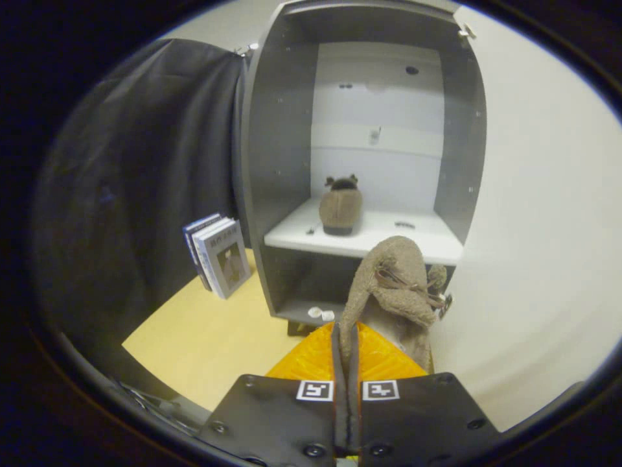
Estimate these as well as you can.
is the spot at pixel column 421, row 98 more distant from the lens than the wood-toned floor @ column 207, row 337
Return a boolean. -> False
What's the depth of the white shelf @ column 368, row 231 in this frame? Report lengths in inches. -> 13.4 inches.
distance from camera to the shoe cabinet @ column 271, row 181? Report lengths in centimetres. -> 35.7 centimetres.
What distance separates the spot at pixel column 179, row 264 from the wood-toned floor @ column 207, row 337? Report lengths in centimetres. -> 48.1 centimetres.
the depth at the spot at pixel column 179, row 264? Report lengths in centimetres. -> 81.1 centimetres.
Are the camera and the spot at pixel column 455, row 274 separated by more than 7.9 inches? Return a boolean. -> True
